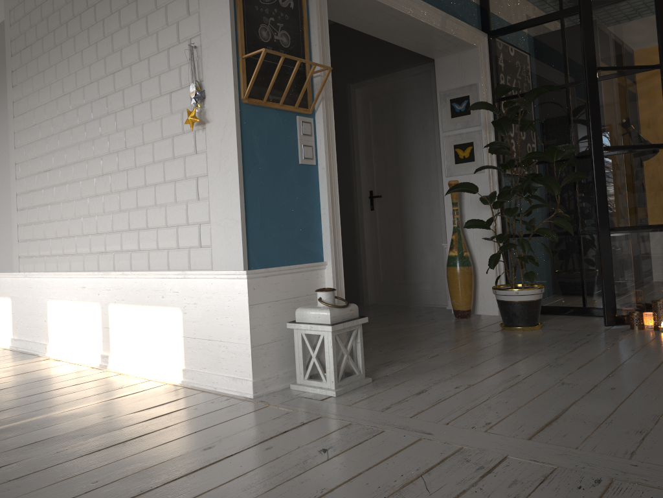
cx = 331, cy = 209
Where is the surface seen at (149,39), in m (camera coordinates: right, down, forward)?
(-1.01, -0.95, 3.20)

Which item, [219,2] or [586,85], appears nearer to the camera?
[219,2]

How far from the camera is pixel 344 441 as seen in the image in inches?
80.7

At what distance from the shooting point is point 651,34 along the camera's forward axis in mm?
4000

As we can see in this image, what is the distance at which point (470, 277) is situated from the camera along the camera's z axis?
15.1 feet

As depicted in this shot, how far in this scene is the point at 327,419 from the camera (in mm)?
2306

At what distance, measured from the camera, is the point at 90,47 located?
12.0 feet

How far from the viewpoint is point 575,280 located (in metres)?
4.44

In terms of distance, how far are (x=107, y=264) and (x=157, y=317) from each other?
22.6 inches

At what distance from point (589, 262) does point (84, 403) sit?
358 cm

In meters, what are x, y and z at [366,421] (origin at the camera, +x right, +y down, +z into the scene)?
(0.14, 0.83, 2.24)

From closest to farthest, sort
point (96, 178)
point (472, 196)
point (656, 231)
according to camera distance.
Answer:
point (96, 178) < point (656, 231) < point (472, 196)

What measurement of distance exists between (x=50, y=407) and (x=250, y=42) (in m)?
2.01

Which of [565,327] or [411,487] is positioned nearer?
[411,487]

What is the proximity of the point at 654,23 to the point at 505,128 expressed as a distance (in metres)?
1.23

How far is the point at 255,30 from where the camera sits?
2.87 meters

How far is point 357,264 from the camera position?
5947 millimetres

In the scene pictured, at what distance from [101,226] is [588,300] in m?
3.53

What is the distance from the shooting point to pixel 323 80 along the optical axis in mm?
3063

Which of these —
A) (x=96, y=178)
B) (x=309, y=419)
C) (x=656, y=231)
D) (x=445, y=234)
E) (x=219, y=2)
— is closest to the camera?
(x=309, y=419)

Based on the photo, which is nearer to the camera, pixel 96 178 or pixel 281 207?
pixel 281 207

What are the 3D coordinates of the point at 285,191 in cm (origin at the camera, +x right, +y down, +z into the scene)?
(-24, -9, 296)

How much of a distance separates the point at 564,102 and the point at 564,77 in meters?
0.20
